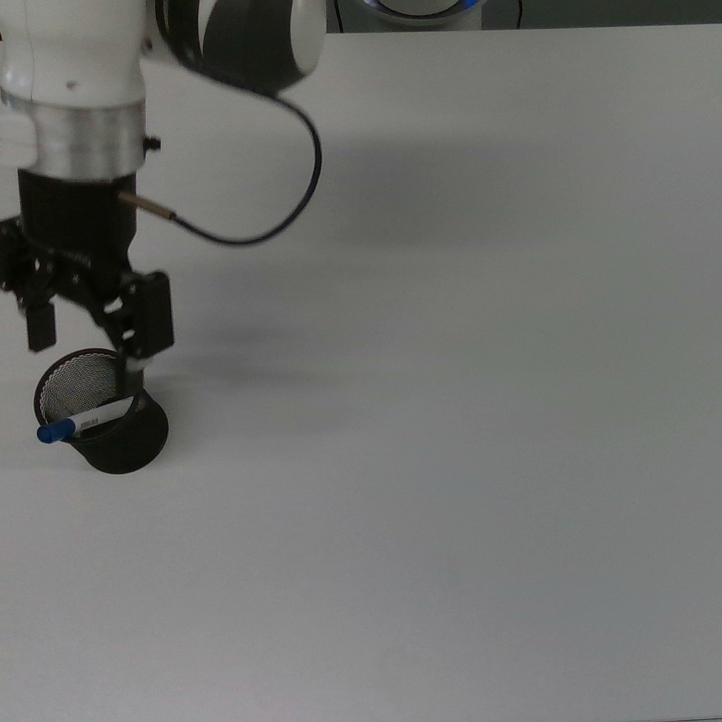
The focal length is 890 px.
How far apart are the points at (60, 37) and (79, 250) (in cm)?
14.2
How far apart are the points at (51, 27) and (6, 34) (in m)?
0.037
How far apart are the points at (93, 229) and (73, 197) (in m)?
0.025
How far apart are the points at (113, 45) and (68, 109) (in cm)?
4.9
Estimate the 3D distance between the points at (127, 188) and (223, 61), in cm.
10.9
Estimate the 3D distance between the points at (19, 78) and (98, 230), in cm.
10.6
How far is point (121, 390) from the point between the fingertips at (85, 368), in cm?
5.0
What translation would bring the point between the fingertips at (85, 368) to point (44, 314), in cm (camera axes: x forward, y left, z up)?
-0.1, 3.2, 4.2
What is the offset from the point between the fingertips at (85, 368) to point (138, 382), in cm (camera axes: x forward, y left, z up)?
-2.1, -5.0, -1.0
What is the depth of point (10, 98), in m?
0.556
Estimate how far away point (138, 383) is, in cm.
67.5
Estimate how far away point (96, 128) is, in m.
0.567
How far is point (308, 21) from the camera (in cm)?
61.0
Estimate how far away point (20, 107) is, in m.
0.555
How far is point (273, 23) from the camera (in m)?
0.591
